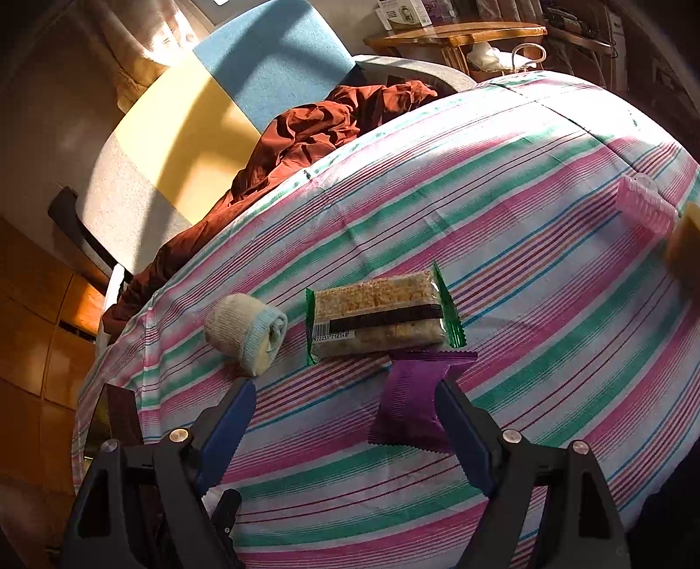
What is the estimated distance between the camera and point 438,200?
0.732ft

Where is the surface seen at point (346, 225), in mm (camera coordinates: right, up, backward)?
(2, 79, -256)

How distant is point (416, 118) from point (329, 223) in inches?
8.15

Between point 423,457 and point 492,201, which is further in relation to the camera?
point 492,201

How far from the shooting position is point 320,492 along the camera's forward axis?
0.518 feet

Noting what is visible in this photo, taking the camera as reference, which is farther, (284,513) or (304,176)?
(304,176)

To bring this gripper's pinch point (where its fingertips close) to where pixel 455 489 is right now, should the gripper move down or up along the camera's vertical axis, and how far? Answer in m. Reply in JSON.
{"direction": "down", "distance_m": 0.075}

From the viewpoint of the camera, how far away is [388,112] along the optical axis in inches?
16.03

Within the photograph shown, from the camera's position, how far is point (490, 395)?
14.2cm

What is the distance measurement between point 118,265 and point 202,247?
83.5cm

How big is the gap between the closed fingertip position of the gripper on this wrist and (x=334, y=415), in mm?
69

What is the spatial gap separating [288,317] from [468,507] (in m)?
0.208

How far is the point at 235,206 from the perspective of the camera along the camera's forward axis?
0.370m

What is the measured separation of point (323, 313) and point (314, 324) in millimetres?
11

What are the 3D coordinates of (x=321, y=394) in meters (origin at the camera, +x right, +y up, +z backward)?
(-0.017, -0.067, -0.194)

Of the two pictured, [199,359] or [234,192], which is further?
[234,192]

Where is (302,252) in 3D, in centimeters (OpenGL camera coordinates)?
(-4.3, 5.4, -26.7)

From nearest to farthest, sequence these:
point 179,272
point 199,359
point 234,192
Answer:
point 199,359, point 179,272, point 234,192

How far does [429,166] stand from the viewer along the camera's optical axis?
24.4 centimetres

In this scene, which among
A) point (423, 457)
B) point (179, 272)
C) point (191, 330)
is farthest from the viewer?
point (179, 272)

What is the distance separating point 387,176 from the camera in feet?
0.865

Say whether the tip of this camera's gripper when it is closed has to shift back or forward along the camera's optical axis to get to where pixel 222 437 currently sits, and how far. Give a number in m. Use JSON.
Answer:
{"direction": "back", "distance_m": 0.052}

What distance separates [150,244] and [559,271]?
44.82 inches

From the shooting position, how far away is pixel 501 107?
24.0 cm

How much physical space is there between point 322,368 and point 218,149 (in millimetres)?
809

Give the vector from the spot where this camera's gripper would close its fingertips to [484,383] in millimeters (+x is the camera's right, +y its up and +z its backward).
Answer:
(87, -12, -18)

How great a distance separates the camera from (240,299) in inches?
8.71
